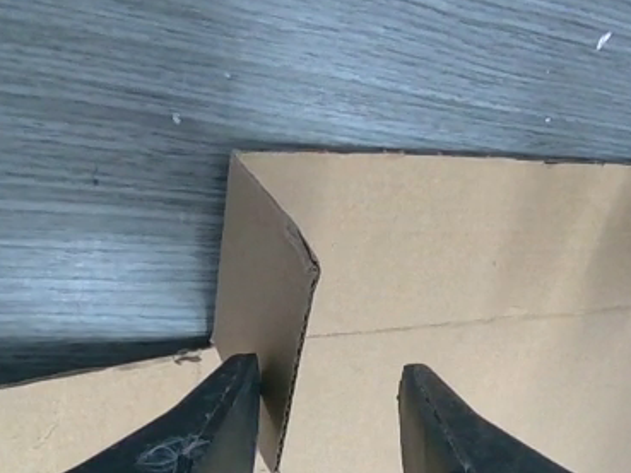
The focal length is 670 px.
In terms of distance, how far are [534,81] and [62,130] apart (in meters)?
0.13

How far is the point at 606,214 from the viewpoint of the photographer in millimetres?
238

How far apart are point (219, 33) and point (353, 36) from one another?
35mm

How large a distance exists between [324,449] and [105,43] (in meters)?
0.15

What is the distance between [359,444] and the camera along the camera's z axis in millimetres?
241

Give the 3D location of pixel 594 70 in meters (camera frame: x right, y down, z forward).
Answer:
(0.087, -0.051, 0.209)

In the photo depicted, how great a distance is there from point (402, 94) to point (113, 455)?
131 millimetres

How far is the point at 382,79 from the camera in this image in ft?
0.60

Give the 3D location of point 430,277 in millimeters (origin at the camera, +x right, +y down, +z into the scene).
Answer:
(38, 14, 220)

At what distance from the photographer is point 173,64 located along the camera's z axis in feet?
0.53

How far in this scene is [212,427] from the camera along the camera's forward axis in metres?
0.10

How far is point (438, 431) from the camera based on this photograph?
3.79 inches

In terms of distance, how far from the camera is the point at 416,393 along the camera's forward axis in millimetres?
116

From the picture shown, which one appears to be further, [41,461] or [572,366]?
[572,366]

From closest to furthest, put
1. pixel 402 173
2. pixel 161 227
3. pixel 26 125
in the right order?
1. pixel 26 125
2. pixel 161 227
3. pixel 402 173

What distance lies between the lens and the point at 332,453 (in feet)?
0.78

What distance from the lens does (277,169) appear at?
0.18 m

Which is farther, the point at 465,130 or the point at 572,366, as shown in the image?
the point at 572,366

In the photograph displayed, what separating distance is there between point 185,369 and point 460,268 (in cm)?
9.6

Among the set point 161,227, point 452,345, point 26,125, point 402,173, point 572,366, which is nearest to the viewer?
point 26,125

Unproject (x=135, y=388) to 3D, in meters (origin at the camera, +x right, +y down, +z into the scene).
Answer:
(-0.053, 0.045, 0.195)

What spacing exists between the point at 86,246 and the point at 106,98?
1.51 inches

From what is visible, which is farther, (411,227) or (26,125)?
(411,227)
